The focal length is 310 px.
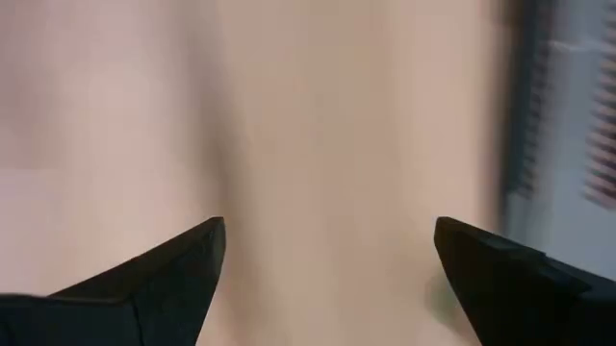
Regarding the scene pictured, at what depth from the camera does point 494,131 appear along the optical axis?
251 mm

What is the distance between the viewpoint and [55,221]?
0.803 feet

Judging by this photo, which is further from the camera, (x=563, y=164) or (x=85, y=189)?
(x=563, y=164)

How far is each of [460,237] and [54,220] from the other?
0.946 feet

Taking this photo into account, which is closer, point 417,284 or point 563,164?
point 417,284

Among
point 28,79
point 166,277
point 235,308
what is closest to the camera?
point 166,277

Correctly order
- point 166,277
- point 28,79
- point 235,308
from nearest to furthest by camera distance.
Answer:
point 166,277 < point 28,79 < point 235,308

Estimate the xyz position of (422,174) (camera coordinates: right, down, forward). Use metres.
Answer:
(0.090, -0.001, 0.245)

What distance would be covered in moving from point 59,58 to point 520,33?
0.360 metres

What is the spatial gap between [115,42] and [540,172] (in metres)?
0.387

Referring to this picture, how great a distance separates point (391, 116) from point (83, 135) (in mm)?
234

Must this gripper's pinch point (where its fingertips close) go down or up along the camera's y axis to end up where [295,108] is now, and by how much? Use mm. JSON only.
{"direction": "up", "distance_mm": 66}

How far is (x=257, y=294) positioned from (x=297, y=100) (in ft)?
0.585

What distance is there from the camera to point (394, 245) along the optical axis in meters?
0.251

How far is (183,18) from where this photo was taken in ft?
0.775

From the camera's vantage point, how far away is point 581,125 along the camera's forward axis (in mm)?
296

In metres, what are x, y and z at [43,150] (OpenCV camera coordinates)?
(-0.199, -0.019, 0.235)

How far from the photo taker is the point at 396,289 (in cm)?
25.9

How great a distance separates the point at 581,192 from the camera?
30.4cm

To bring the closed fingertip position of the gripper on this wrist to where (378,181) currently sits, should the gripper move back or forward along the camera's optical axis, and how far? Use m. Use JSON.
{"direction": "forward", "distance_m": 0.130}

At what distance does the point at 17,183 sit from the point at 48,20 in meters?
0.123

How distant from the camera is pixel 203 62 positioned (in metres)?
0.244

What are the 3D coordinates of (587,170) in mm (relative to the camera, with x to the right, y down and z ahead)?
(274, -5, 302)

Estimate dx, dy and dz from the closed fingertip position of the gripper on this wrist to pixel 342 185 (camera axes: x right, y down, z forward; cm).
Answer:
(1.6, -1.2, 12.6)

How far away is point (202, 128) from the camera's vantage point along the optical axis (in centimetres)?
25.2

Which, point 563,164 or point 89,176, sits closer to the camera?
point 89,176

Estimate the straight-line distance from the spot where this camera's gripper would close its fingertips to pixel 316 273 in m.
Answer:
0.147
